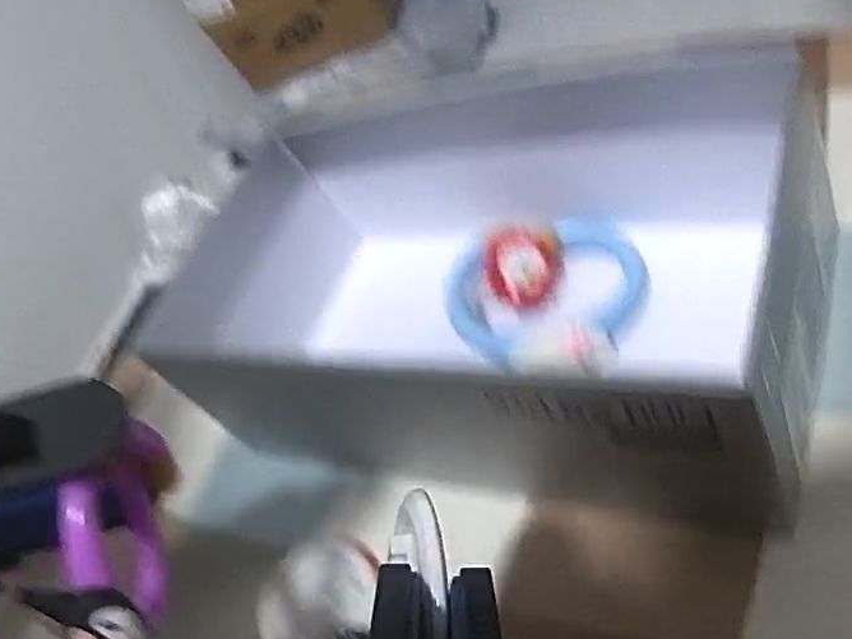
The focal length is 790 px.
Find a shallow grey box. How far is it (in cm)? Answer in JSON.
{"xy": [304, 325], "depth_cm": 28.5}
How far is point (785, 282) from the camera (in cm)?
14.1
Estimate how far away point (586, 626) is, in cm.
17.8
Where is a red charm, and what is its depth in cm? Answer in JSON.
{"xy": [524, 257], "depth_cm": 23.7}
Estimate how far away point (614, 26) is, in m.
1.068
